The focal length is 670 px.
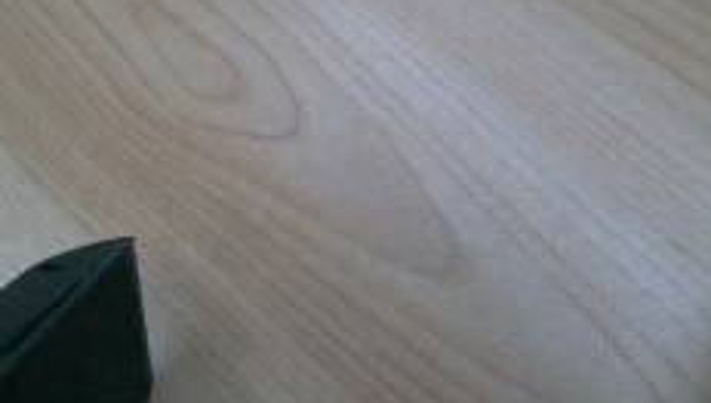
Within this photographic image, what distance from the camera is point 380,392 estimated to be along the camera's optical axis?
9.6cm

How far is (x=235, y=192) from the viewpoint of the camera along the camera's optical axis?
11.3 centimetres

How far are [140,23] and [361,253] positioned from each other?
0.213 feet

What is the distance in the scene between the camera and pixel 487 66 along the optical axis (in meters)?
0.12

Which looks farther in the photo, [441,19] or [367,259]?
[441,19]

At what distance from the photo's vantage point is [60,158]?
118 mm

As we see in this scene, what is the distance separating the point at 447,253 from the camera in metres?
0.10

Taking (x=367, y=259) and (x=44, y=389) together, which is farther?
(x=367, y=259)

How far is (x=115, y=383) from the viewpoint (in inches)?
3.04

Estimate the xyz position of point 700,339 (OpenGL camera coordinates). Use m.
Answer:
(0.052, -0.021, -0.096)

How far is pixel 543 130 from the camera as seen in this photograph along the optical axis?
11.5cm

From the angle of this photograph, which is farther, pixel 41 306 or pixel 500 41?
pixel 500 41

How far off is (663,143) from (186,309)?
0.08 meters

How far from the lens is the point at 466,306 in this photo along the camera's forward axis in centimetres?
10.1

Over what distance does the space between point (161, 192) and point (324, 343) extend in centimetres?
3.8

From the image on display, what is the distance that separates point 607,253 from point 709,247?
0.054ft

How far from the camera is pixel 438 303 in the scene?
102 mm

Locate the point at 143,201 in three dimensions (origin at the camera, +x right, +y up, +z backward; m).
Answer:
(-0.035, 0.000, -0.113)

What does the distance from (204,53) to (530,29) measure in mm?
61

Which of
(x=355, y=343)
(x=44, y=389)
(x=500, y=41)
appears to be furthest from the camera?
(x=500, y=41)

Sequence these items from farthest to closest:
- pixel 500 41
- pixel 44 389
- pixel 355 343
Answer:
pixel 500 41 → pixel 355 343 → pixel 44 389

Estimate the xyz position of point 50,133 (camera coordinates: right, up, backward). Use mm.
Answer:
(-53, 12, -121)

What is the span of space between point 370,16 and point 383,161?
0.03 m
